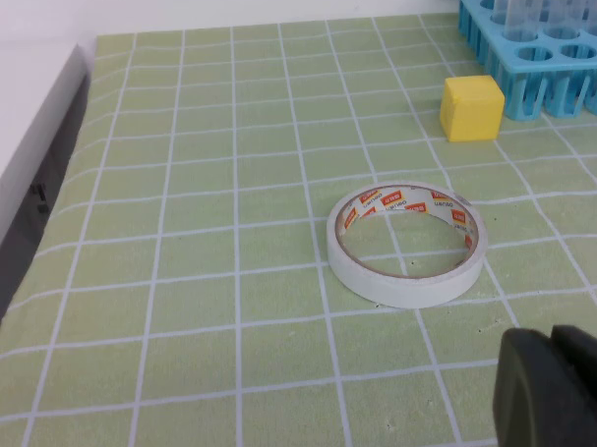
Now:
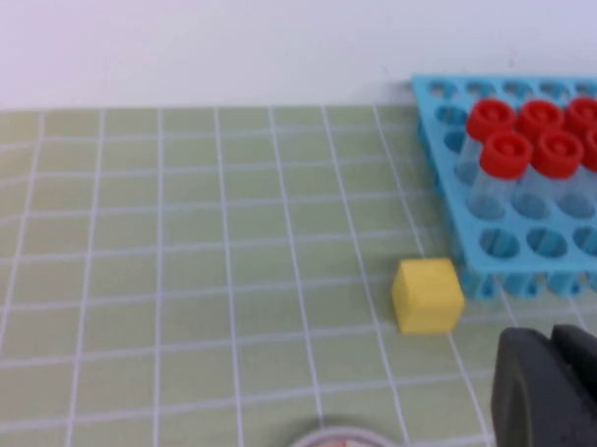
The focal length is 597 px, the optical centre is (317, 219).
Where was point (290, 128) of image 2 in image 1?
[344, 32]
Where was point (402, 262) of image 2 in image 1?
[447, 80]
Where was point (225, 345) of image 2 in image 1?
[293, 153]
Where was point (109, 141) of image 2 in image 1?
[190, 47]
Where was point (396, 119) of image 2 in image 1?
[439, 21]
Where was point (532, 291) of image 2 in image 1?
[571, 111]
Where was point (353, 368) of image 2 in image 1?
[406, 163]
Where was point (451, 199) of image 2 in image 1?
[489, 34]
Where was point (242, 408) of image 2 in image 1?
[310, 186]
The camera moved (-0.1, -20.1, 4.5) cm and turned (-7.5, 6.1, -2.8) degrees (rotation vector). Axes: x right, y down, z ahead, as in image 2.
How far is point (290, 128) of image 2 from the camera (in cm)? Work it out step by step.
Match in image 1: (344, 32)
Lens distortion: small
Corrected for the turn = (344, 32) rotated by (7.5, -6.1, 2.8) degrees = (292, -58)
Disparity in y = -58 - 128 = -186 px
Pixels from centre = -58 - 219 = -277 px
Depth = (focal length * move down - pixels from centre * move ahead) / disparity = (597 * (-20.1) - (-277) * 4.5) / (-186) = (-11999.7 - (-1246.5)) / (-186) = -10753.2 / (-186) = 57.8 cm
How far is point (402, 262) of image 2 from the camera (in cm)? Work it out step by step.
Match in image 1: (447, 80)
Lens distortion: small
Corrected for the turn = (447, 80) rotated by (7.5, -6.1, 2.8) degrees = (394, 3)
Disparity in y = 3 - 262 = -259 px
Pixels from centre = 3 - 219 = -216 px
Depth = (focal length * move down - pixels from centre * move ahead) / disparity = (597 * (-20.1) - (-216) * 4.5) / (-259) = (-11999.7 - (-972)) / (-259) = -11027.7 / (-259) = 42.6 cm
